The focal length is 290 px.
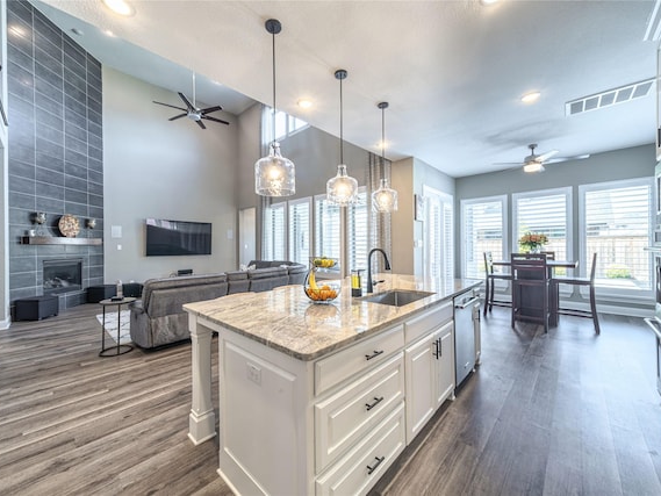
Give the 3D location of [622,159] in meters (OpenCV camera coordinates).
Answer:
(4.81, -1.46, 5.03)

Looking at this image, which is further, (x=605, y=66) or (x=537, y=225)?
(x=537, y=225)

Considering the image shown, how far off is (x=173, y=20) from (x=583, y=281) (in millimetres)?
5583

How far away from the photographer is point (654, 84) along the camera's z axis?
2.94m

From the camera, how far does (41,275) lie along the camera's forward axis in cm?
492

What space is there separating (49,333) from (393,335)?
4.88 m

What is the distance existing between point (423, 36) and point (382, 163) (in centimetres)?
308

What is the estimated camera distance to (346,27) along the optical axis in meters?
2.08

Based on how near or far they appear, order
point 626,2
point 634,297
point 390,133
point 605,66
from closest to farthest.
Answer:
point 626,2 → point 605,66 → point 390,133 → point 634,297

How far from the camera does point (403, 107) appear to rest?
3354 mm

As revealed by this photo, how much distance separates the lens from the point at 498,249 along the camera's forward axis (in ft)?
20.5

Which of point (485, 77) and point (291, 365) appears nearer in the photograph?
point (291, 365)

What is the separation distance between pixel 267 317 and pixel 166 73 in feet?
24.9

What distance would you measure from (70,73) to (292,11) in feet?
21.1

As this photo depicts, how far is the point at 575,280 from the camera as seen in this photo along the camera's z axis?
4.33 m

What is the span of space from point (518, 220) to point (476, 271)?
1.33 m

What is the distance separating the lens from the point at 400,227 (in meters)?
5.21

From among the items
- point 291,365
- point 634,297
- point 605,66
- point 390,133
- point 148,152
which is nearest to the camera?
point 291,365

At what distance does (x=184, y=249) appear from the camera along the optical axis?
7.47 meters

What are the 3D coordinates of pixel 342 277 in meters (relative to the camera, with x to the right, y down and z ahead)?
(0.22, 0.61, 6.06)

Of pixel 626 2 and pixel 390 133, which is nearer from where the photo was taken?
pixel 626 2

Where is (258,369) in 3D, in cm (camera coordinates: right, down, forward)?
(-34, 56, 131)

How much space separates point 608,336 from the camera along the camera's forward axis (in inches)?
157
